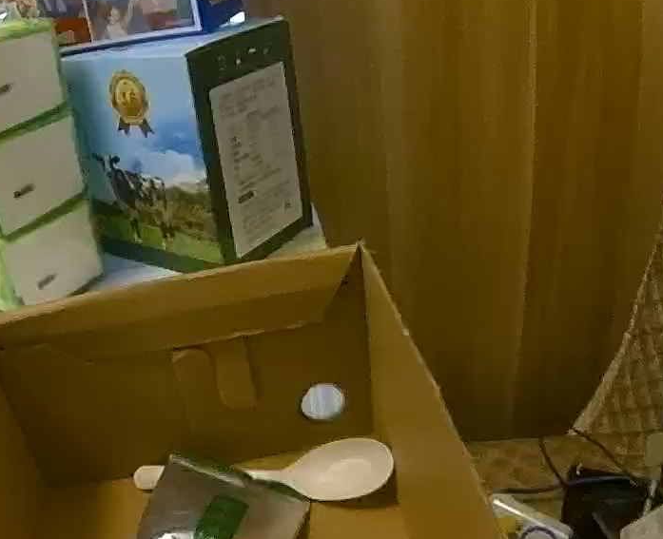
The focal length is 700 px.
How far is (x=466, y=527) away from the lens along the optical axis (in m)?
0.23

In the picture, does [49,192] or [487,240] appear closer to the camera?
[49,192]

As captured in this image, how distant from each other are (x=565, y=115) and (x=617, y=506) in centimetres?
43.7

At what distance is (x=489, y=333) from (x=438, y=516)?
2.097 feet

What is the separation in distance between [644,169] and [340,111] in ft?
1.29

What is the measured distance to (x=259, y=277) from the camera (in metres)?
0.36

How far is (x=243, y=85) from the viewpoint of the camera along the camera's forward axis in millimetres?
565

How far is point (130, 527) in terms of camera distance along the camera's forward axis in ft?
1.23

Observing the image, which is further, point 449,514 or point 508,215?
point 508,215

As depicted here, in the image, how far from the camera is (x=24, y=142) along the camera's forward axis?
1.745 feet

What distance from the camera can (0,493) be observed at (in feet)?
1.07

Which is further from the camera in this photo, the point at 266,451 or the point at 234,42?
the point at 234,42

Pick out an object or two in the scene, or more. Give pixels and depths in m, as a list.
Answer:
- white spoon [349, 466]: 0.382 m

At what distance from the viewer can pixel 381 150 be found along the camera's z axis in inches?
30.01

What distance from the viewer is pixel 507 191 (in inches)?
31.96

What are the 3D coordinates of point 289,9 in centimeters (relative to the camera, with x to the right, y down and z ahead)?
(-3.7, -25.9, 67.4)

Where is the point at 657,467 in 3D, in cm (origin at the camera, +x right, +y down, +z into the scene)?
(37.1, 20.7, 72.2)

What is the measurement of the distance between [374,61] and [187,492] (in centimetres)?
50.3
